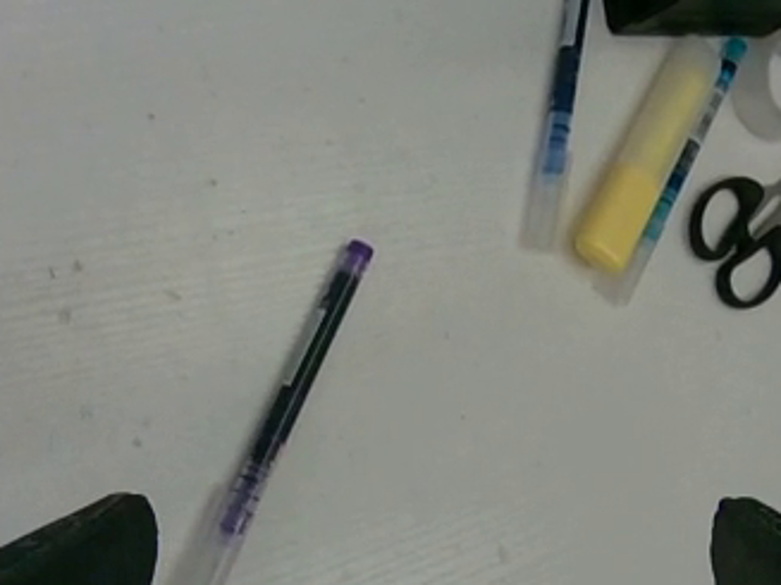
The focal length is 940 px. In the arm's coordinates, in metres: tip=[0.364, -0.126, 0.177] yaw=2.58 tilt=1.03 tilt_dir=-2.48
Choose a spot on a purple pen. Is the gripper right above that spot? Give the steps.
Purple pen: pixel (240, 497)
Going straight down, the gripper lands at: (184, 490)
Error right in the picture: about 0.017 m
Error up in the picture: about -0.002 m
Picture right, in the arm's axes = (cos(yaw), sin(yaw)) = (cos(2.58), sin(2.58)) = (-0.846, 0.533)
Picture up, in the arm's axes = (-sin(yaw), cos(yaw)) = (-0.533, -0.846)
Move = error right * picture right + error up * picture up = 0.017 * (-0.846, 0.533) + (-0.002) * (-0.533, -0.846) = (-0.013, 0.011) m
New position = tip + move = (0.364, -0.126) + (-0.013, 0.011) = (0.351, -0.115) m
Length of the move = sqrt((-0.013)^2 + 0.011^2) = 0.017 m
Lined up (within 0.02 m)? 0.017 < 0.02, so yes
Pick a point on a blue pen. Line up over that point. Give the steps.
Blue pen: pixel (548, 187)
Going straight down, the gripper lands at: (184, 490)
Error right in the picture: about 0.138 m
Error up in the picture: about 0.117 m
Picture right, in the arm's axes = (cos(yaw), sin(yaw)) = (cos(2.58), sin(2.58)) = (-0.846, 0.533)
Picture up, in the arm's axes = (-sin(yaw), cos(yaw)) = (-0.533, -0.846)
Move = error right * picture right + error up * picture up = 0.138 * (-0.846, 0.533) + 0.117 * (-0.533, -0.846) = (-0.179, -0.025) m
New position = tip + move = (0.364, -0.126) + (-0.179, -0.025) = (0.185, -0.151) m
Length of the move = sqrt((-0.179)^2 + (-0.025)^2) = 0.181 m
Lined up to begin with (within 0.02 m)? 0.181 >= 0.02, so no
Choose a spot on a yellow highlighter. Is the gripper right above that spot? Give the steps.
Yellow highlighter: pixel (622, 204)
Going straight down, the gripper lands at: (184, 490)
Error right in the picture: about 0.165 m
Error up in the picture: about 0.111 m
Picture right, in the arm's axes = (cos(yaw), sin(yaw)) = (cos(2.58), sin(2.58)) = (-0.846, 0.533)
Picture up, in the arm's axes = (-sin(yaw), cos(yaw)) = (-0.533, -0.846)
Move = error right * picture right + error up * picture up = 0.165 * (-0.846, 0.533) + 0.111 * (-0.533, -0.846) = (-0.199, -0.006) m
New position = tip + move = (0.364, -0.126) + (-0.199, -0.006) = (0.165, -0.132) m
Length of the move = sqrt((-0.199)^2 + (-0.006)^2) = 0.199 m
Lined up (within 0.02 m)? 0.199 >= 0.02, so no
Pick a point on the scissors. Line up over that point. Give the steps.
Scissors: pixel (772, 204)
Going straight down, the gripper lands at: (184, 490)
Error right in the picture: about 0.264 m
Error up in the picture: about 0.128 m
Picture right, in the arm's axes = (cos(yaw), sin(yaw)) = (cos(2.58), sin(2.58)) = (-0.846, 0.533)
Picture up, in the arm's axes = (-sin(yaw), cos(yaw)) = (-0.533, -0.846)
Move = error right * picture right + error up * picture up = 0.264 * (-0.846, 0.533) + 0.128 * (-0.533, -0.846) = (-0.292, 0.032) m
New position = tip + move = (0.364, -0.126) + (-0.292, 0.032) = (0.072, -0.094) m
Length of the move = sqrt((-0.292)^2 + 0.032^2) = 0.294 m
Lined up to begin with (within 0.02 m)? 0.294 >= 0.02, so no
